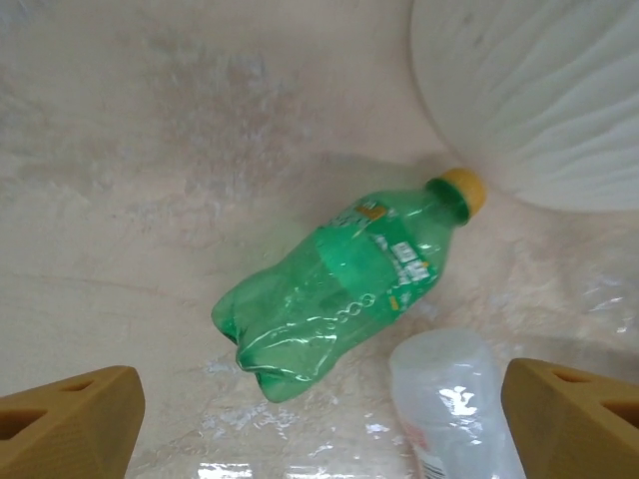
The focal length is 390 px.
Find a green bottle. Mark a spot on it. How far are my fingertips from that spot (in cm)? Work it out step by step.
Where the fingertips would meet: at (318, 378), depth ≈ 9.4 cm
Green bottle: at (344, 299), depth ≈ 18.0 cm
Ahead = object depth − fingertip depth = 18.0 − 9.4 = 8.6 cm
Right of the fingertips ≈ 1.3 cm
Down from the fingertips ≈ -0.5 cm
Total distance = √(ahead² + right² + down²) = √(8.6² + 1.3² + (-0.5)²) = 8.7 cm
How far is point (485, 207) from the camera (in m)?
0.244
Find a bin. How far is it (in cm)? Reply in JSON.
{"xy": [539, 100], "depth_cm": 15.4}
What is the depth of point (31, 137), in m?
0.230
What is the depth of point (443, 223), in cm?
20.8
